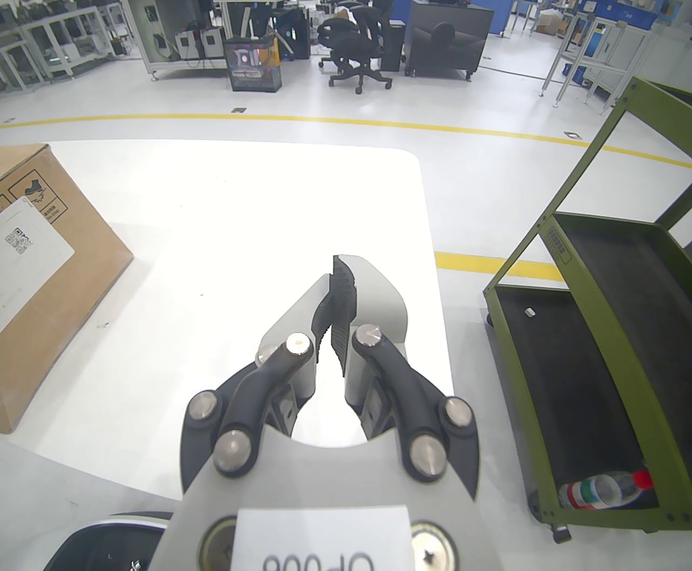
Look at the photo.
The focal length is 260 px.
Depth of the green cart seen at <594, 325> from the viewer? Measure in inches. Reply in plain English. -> From where the picture was taken, the green cart seen at <594, 325> is about 19 in away.
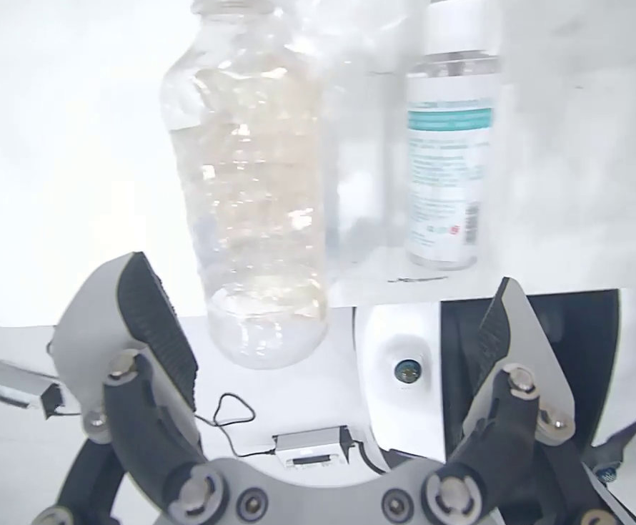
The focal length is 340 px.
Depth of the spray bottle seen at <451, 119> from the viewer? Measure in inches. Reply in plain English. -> From where the picture was taken, the spray bottle seen at <451, 119> is about 5 in away.
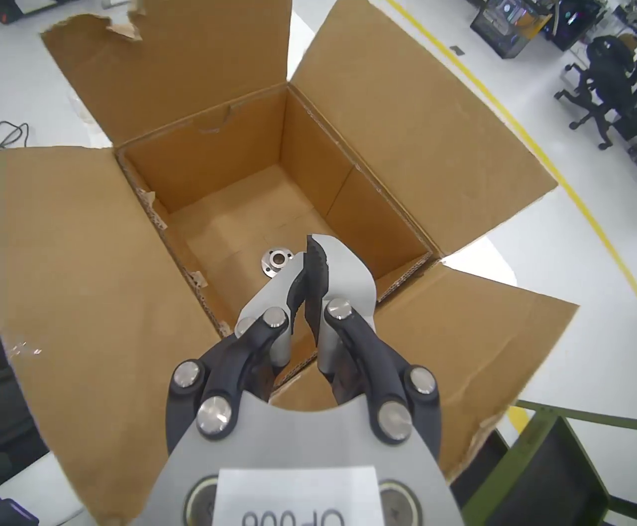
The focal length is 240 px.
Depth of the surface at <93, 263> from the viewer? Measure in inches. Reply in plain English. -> From where the picture was taken, the surface at <93, 263> is about 7 in away.
